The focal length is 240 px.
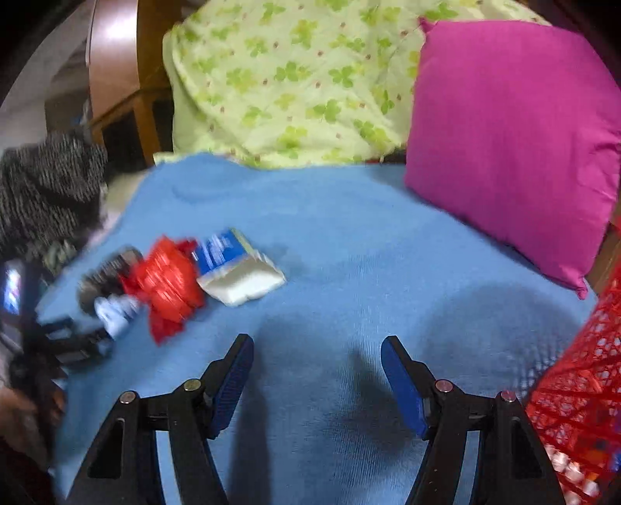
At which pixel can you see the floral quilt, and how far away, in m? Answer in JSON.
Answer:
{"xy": [287, 78], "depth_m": 0.653}

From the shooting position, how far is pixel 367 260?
9.57 inches

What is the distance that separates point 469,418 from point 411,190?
0.422 metres

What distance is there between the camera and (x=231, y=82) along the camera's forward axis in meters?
0.654

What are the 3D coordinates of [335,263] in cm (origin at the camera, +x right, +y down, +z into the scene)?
(2.2, -1.1, 24.3)

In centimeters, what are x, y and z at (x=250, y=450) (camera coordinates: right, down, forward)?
(-3.9, 11.0, 11.5)

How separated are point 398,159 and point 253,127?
48.3cm

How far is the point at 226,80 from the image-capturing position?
64.9 cm

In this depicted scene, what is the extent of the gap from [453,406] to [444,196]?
0.327 m

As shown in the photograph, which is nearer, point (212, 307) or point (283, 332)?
point (283, 332)

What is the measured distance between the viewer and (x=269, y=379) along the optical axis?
154 mm

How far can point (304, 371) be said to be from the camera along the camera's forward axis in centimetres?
15.8

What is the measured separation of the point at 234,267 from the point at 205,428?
141mm

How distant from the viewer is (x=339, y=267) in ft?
0.781

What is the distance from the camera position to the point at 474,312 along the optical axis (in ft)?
0.597

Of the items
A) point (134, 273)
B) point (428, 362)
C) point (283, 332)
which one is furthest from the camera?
point (134, 273)

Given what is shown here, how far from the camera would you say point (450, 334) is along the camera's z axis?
16.9 cm

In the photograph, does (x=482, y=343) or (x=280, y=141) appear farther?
(x=280, y=141)
